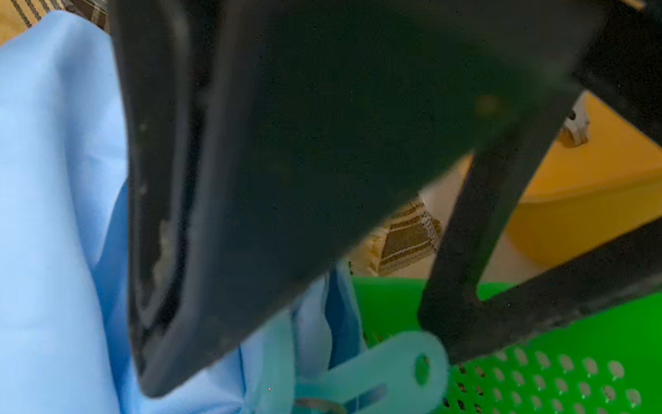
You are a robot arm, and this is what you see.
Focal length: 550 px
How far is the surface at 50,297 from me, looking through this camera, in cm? ~11.1 centimeters.
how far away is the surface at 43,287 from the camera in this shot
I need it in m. ~0.112 meters.
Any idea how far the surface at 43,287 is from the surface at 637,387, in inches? ~6.9 inches.
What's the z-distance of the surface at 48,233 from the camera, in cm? ~11.6 centimeters.
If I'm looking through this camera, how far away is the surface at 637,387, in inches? ~7.1 inches.
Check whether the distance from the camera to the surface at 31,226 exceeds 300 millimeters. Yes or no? No.
